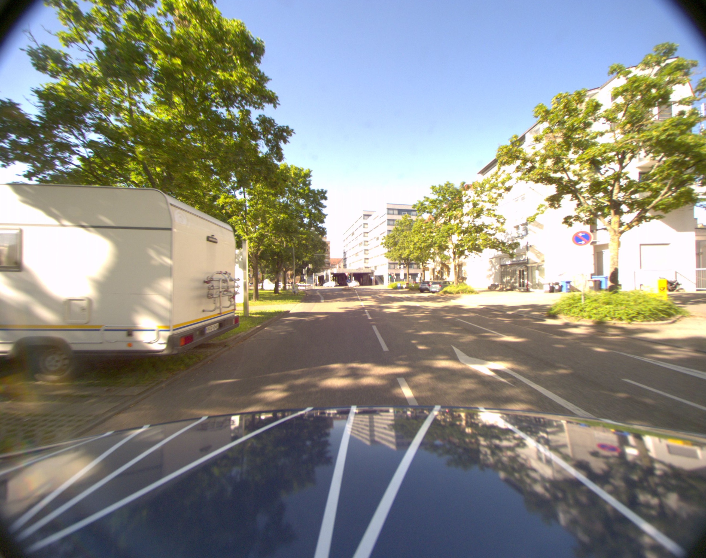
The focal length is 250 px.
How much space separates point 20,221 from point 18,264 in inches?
24.2

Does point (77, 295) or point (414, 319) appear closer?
point (77, 295)

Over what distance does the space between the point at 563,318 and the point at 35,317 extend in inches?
567

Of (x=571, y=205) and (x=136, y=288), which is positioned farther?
(x=571, y=205)

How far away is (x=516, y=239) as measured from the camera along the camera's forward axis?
26.2 m

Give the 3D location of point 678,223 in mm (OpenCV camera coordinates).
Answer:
(25979, -4635, 19903)

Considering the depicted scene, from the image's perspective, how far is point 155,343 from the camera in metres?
3.61

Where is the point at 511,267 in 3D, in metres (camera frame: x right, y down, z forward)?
(17.28, -1.56, 27.17)

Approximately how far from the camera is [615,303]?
8758 millimetres

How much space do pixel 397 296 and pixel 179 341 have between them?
2258 centimetres

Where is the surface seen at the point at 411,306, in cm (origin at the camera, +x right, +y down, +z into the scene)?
(357, 155, 1551)

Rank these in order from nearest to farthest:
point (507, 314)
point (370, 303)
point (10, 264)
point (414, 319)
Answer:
point (10, 264) → point (414, 319) → point (507, 314) → point (370, 303)

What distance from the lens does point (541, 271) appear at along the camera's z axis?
23.9m

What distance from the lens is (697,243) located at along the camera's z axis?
21771 mm

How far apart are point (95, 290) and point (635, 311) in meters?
13.7

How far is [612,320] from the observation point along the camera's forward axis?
8.45m

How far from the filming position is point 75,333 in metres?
3.54

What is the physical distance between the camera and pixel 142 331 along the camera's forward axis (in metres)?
3.61

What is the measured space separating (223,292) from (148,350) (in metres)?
1.87

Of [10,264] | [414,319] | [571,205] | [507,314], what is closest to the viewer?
[10,264]

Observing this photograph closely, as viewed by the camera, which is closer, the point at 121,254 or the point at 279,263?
the point at 121,254

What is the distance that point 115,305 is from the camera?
11.8 feet

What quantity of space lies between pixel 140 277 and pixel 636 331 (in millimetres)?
12774
